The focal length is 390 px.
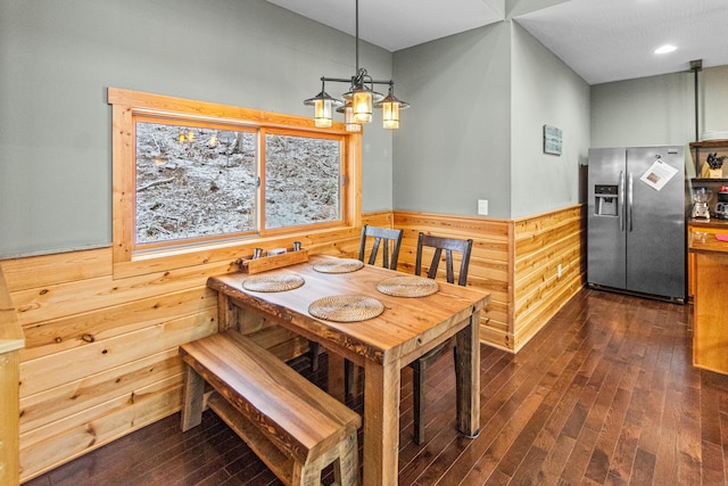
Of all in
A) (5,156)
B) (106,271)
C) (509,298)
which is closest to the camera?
(5,156)

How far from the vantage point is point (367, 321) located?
5.49 ft

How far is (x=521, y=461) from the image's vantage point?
190 centimetres

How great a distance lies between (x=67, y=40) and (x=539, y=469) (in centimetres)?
303

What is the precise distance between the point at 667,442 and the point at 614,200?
325 cm

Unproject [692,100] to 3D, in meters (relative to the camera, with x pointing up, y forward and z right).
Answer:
(1.64, 4.48, 3.79)

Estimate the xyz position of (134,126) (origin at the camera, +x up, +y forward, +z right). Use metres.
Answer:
(0.65, 2.19, -1.29)

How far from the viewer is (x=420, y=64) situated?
11.6ft

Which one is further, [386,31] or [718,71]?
[718,71]

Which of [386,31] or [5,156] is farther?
[386,31]

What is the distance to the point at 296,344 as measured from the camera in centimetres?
296

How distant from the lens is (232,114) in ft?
8.10

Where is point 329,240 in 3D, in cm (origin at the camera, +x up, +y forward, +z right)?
(2, 316, -28)

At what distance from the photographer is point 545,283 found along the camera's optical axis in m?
3.76

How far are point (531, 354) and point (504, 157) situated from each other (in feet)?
5.16

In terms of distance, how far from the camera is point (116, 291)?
204 centimetres

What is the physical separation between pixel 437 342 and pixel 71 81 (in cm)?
213

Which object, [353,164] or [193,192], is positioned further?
[353,164]

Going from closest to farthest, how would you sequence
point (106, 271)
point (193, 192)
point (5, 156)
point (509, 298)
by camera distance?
point (5, 156) → point (106, 271) → point (193, 192) → point (509, 298)

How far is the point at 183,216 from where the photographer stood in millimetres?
2439

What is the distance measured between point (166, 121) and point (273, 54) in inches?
35.1

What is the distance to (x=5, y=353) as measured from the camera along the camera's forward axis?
910 mm

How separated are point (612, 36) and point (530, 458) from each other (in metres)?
3.54
